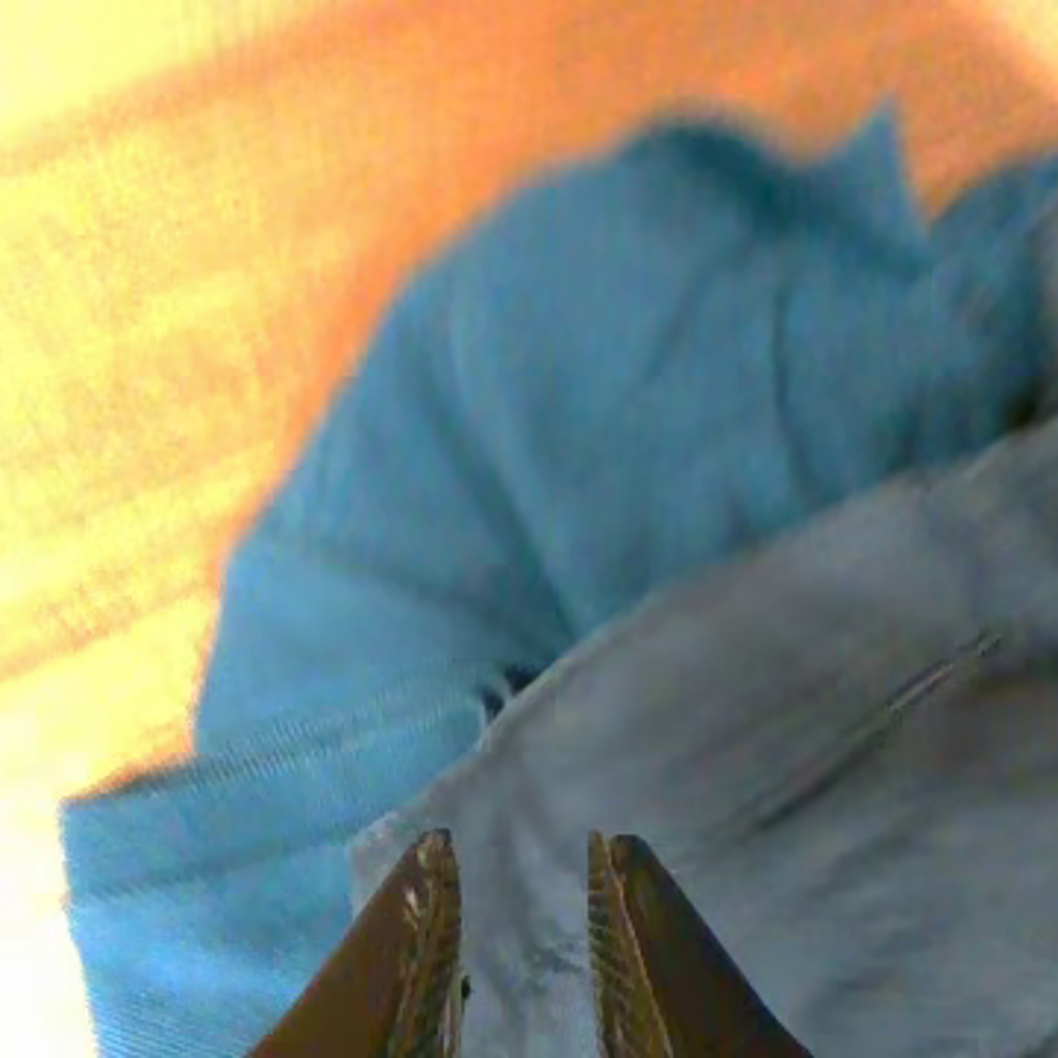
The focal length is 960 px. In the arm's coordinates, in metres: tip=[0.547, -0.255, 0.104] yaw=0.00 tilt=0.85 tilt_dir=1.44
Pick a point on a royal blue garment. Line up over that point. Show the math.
Royal blue garment: pixel (709, 339)
Spot straight below the gripper: (466, 909)
Gap right in the picture: about 0.051 m
Gap up in the picture: about 0.125 m
Picture right, in the arm's axes = (cos(yaw), sin(yaw)) = (cos(0.00), sin(0.00)) = (1.000, 0.000)
Picture up, in the arm's axes = (-sin(yaw), cos(yaw)) = (0.000, 1.000)
Move = gap right * picture right + gap up * picture up = 0.051 * (1.000, 0.000) + 0.125 * (0.000, 1.000) = (0.051, 0.125) m
New position = tip + move = (0.547, -0.255) + (0.051, 0.125) = (0.598, -0.130) m
Length of the move = sqrt(0.051^2 + 0.125^2) = 0.135 m
Lined up to begin with (within 0.02 m)? 0.135 >= 0.02, so no
